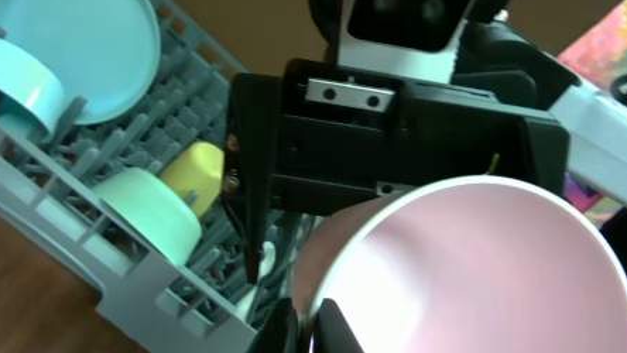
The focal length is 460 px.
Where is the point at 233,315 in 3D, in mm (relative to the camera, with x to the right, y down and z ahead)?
(-73, 127, 424)

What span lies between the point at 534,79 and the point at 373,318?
0.611 feet

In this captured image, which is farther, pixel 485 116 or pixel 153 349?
pixel 153 349

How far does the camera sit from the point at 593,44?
200.3cm

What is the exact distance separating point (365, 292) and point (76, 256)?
0.353 m

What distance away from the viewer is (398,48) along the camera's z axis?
0.189m

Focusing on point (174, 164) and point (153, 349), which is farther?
point (174, 164)

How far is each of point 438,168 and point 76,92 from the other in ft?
1.456

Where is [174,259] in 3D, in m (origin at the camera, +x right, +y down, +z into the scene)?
(-0.124, 0.073, 0.410)

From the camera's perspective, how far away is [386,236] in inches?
5.79

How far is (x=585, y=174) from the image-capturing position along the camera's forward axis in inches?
11.84

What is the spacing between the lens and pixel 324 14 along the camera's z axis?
0.850 ft

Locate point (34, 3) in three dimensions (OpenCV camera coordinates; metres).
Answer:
(-0.302, -0.187, 0.482)

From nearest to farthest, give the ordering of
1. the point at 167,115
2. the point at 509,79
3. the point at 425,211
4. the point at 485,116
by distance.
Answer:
1. the point at 425,211
2. the point at 485,116
3. the point at 509,79
4. the point at 167,115

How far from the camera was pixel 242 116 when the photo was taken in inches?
6.64

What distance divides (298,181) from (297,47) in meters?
0.658

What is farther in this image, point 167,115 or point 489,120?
point 167,115

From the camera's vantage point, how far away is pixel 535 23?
771 millimetres

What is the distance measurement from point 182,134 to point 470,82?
1.705ft

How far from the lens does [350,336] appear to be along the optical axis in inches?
2.99

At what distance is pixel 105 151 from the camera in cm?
53.2

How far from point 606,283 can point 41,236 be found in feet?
1.488

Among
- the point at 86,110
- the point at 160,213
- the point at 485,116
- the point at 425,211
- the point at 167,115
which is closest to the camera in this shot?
the point at 425,211
